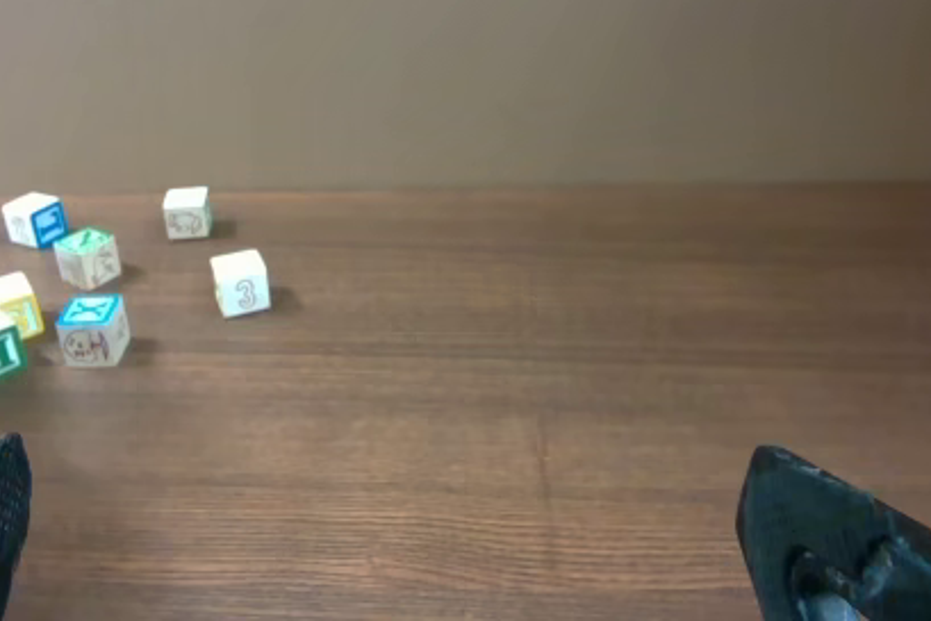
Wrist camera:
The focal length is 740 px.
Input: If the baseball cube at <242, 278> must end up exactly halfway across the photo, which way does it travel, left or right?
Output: right
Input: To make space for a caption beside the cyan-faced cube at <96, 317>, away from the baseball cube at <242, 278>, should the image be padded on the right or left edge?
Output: left
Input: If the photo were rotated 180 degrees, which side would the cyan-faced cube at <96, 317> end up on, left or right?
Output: right
